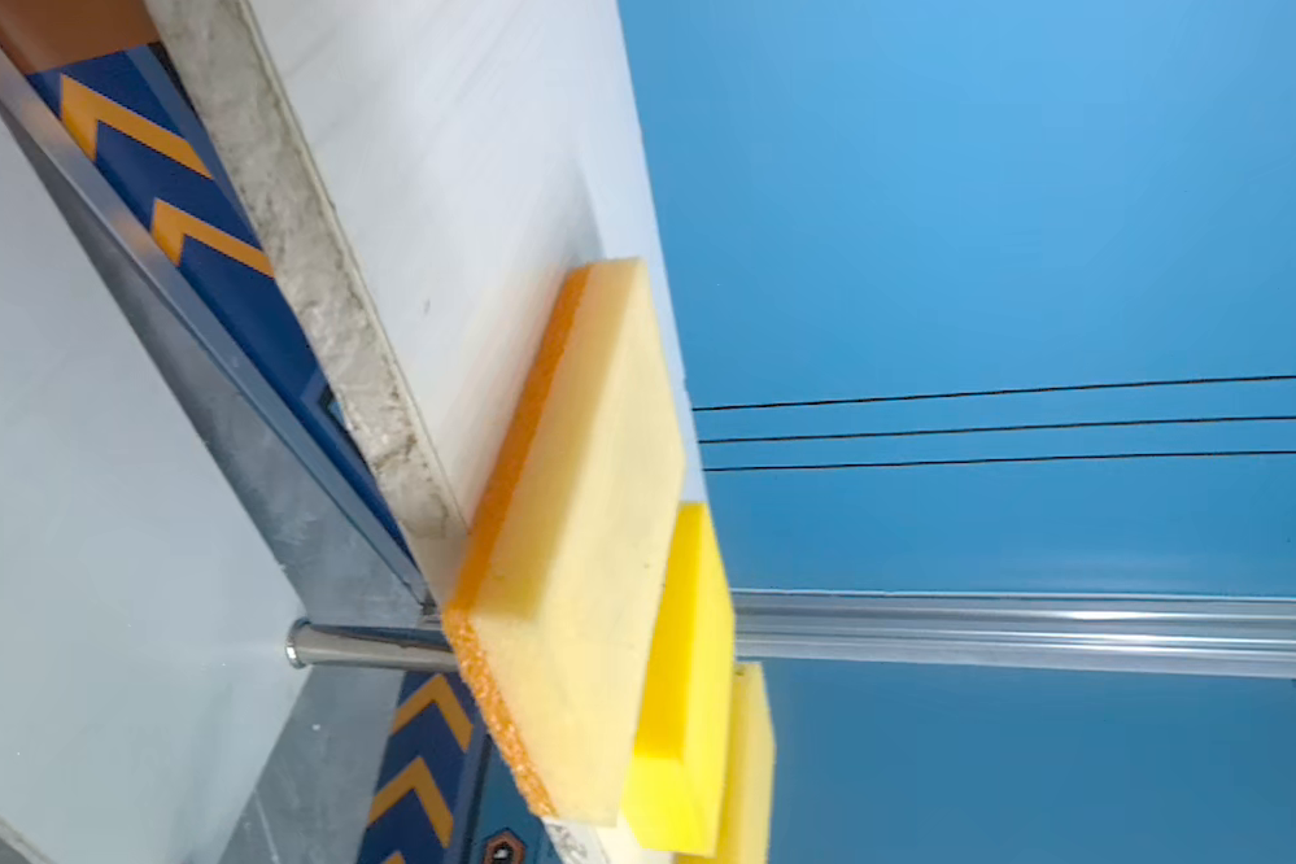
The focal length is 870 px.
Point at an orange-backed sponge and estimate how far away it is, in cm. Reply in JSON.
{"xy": [554, 602], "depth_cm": 16.7}
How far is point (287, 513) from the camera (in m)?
0.671
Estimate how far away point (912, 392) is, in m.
0.580
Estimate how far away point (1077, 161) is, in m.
0.431
